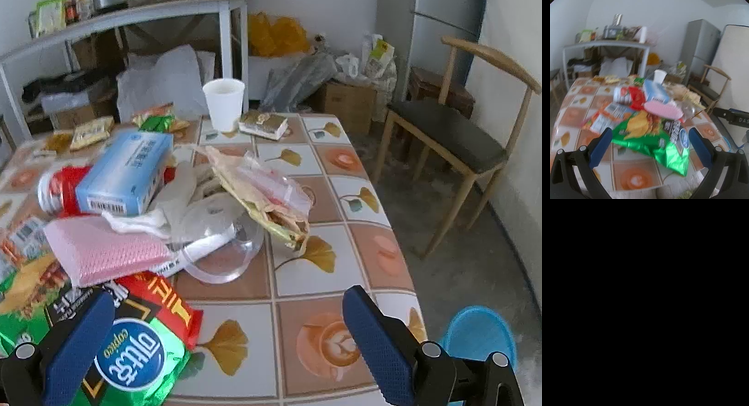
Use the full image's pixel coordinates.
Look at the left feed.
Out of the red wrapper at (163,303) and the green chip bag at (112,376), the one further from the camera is the red wrapper.
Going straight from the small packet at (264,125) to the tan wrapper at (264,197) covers 10.5 inches.
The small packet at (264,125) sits 18.1 inches from the camera.
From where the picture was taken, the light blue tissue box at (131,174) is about 10.6 inches away.
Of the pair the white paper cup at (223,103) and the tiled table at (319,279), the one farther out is the white paper cup.
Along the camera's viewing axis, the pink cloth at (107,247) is 7.6 inches out.
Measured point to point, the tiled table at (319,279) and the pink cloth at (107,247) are 7.6 inches apart.
